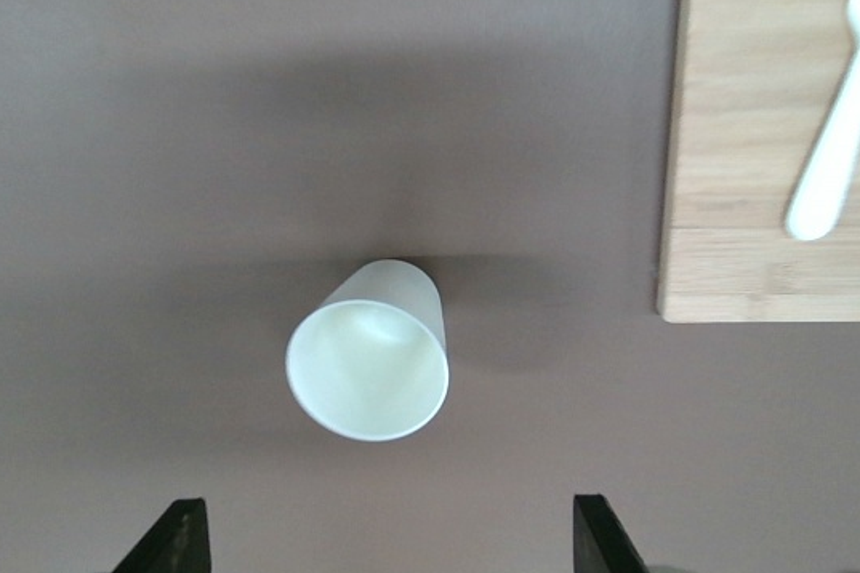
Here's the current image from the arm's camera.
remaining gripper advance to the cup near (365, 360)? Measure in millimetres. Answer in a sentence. In the pointing direction, the distance still to close between the jaws and the cup near (365, 360) is 175 millimetres.
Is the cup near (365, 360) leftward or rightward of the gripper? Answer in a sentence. In the photo, the cup near (365, 360) is found to the left of the gripper.
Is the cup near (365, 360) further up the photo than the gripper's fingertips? Yes.
